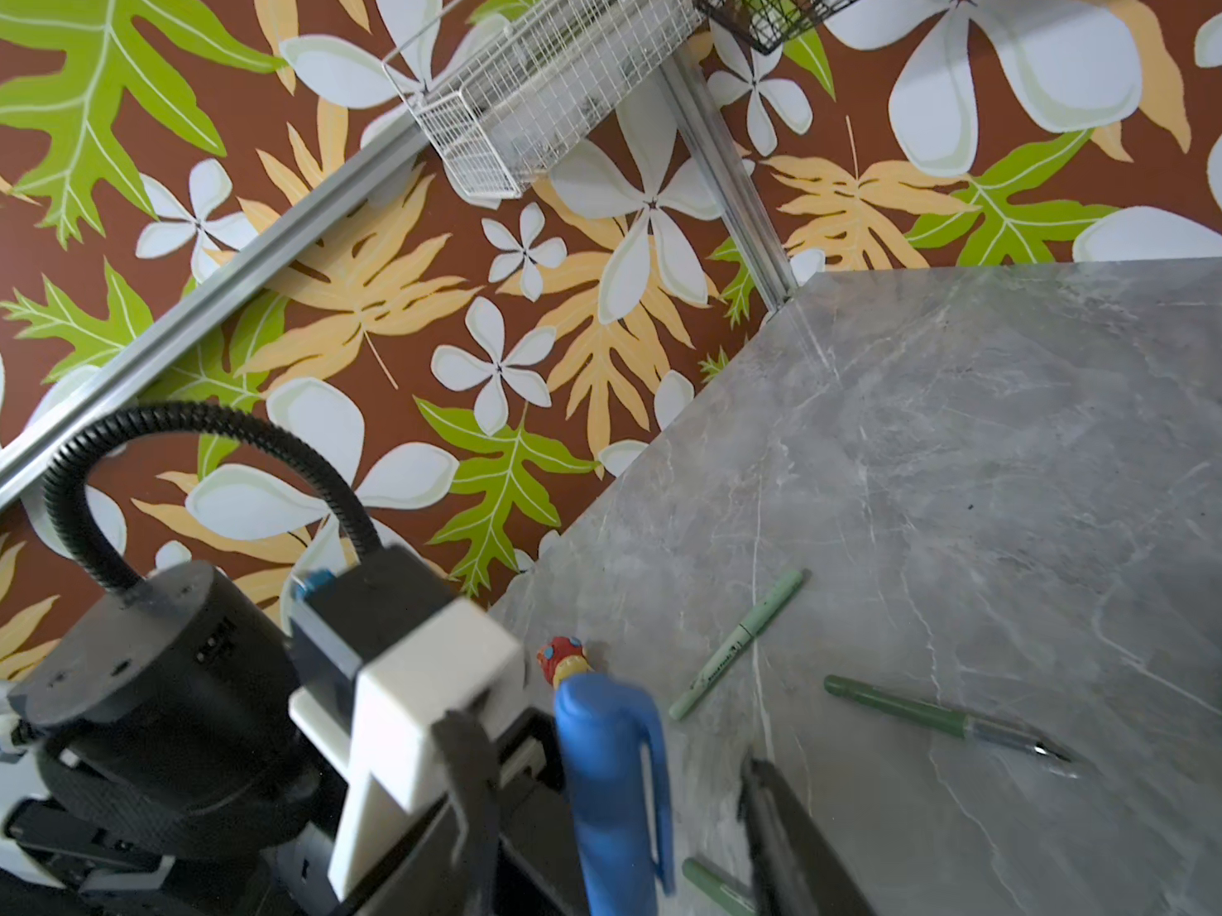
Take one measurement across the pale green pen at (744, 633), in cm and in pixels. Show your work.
Physical size ≈ 14.1 cm
Opposite edges: (672, 717), (802, 569)
Size in the image = √((802 - 672)² + (717 - 569)²) = 197 px
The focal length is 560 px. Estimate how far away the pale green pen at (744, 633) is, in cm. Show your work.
Depth = focal length × physical size / size in the image = 560 × 14.1 / 197 = 40.1 cm
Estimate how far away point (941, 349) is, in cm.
49.7
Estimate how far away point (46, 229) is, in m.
0.468
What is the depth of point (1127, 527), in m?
0.314
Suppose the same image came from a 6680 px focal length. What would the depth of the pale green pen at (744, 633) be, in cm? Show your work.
Depth = focal length × physical size / size in the image = 6680 × 14.1 / 197 = 478.1 cm
